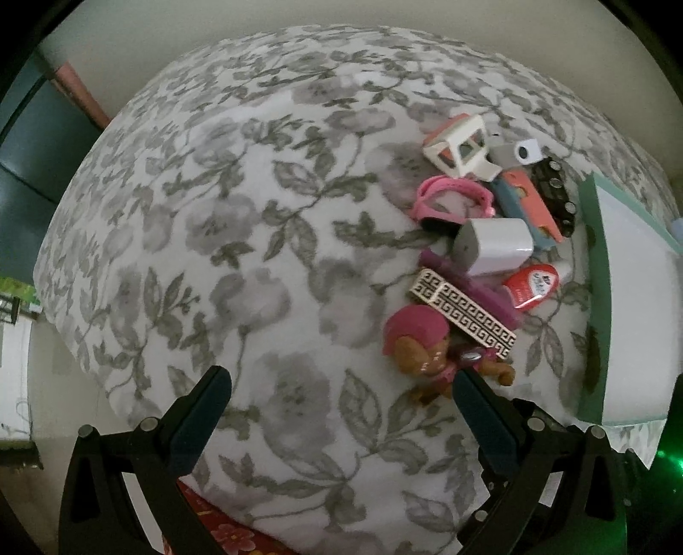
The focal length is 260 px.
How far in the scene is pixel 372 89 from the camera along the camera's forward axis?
0.746 feet

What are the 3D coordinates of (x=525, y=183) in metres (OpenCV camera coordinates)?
(0.151, -0.089, 0.161)

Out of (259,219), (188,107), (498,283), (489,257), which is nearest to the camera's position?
(489,257)

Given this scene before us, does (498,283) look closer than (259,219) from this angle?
Yes

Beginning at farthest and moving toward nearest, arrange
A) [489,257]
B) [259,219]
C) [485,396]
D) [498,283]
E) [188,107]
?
[188,107]
[259,219]
[498,283]
[489,257]
[485,396]

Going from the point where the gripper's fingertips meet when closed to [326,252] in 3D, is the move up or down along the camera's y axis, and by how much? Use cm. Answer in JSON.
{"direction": "up", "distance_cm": 6.4}

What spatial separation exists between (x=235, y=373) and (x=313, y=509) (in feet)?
0.381

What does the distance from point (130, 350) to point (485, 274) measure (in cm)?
30.7

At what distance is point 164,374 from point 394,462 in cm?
19.3

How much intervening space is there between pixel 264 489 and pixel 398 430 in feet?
0.352

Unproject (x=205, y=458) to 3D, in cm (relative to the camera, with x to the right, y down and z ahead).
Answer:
(-10.6, 12.9, 15.6)

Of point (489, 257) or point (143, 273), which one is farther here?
point (143, 273)

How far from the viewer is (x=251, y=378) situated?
0.555 feet

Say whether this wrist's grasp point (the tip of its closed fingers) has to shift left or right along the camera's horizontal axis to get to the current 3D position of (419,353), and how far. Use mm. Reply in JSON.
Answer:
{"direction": "right", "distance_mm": 41}

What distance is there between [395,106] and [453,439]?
0.988 feet

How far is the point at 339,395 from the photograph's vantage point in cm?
16.1

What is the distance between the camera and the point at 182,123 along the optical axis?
0.854 feet

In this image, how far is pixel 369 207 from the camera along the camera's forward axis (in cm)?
19.1

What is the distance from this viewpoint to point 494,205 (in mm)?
179

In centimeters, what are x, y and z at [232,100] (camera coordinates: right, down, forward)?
(-14.2, -25.4, 25.6)

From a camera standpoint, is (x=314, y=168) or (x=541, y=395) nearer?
(x=541, y=395)

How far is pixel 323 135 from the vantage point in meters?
0.215

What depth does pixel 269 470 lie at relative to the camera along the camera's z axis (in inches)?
5.94

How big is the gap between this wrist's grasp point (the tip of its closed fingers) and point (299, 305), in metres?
0.061

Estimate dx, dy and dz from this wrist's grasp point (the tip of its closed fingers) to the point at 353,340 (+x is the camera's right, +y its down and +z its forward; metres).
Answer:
(0.009, -0.004, 0.039)

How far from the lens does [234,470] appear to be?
0.152 metres

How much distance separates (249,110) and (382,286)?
0.255 metres
